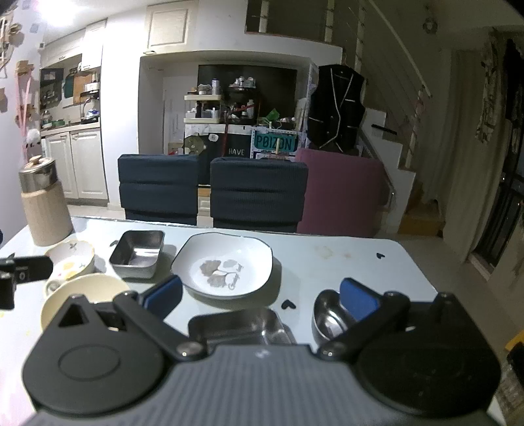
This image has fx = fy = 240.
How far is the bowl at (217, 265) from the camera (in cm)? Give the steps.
Real span ~ 19.3 cm
Opposite edges: (174, 259), (270, 273)
Span in pixels = sqrt((270 - 174)**2 + (273 - 259)**2) = 97 px
Distance from the camera = focal length * real span / span in pixels = 240 * 19.3 / 97 = 47.8 cm
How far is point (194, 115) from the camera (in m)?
1.937
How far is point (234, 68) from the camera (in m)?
1.988
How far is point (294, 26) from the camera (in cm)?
150.0
